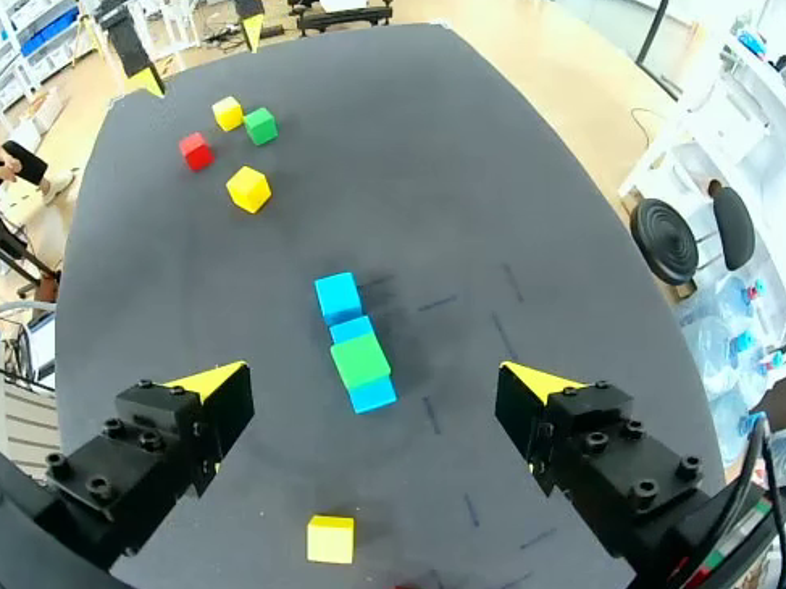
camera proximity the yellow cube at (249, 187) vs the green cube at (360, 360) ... green cube
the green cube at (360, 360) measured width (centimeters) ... 3.0
